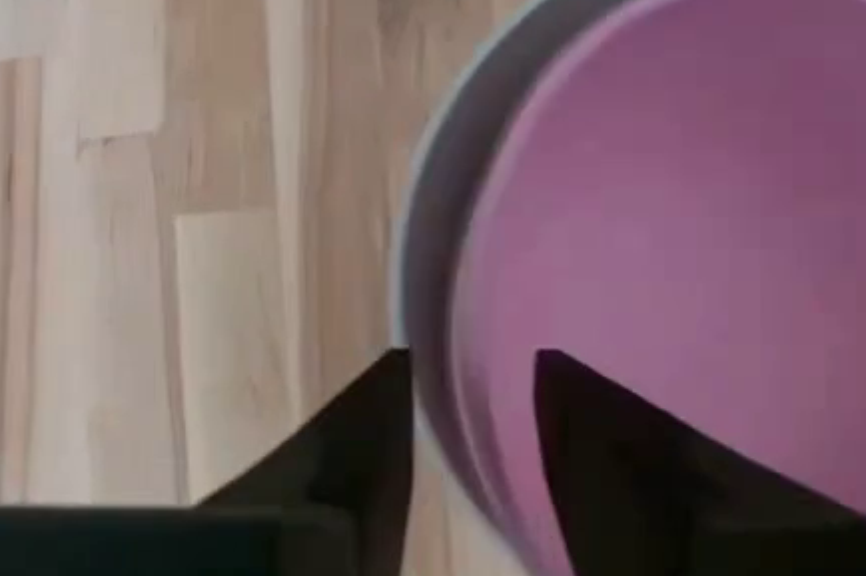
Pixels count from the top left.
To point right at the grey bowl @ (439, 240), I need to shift 0.5 centimetres left and 0.9 centimetres up.
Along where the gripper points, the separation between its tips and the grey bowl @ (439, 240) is 4.2 centimetres.
